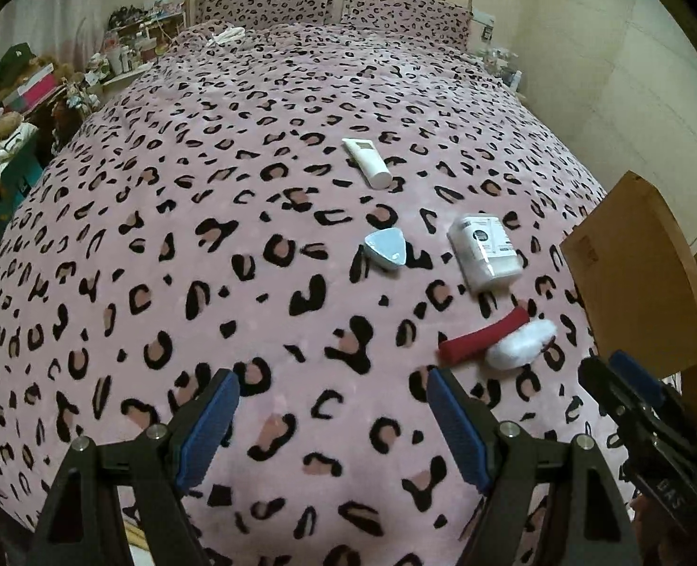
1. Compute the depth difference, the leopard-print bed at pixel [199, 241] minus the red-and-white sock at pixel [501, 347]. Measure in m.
~0.056 m
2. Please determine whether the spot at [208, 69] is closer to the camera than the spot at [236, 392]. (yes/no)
no
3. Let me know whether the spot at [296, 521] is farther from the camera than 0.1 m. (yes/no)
yes
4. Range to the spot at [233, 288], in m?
~0.252 m
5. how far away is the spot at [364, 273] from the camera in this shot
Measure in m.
~0.276 m
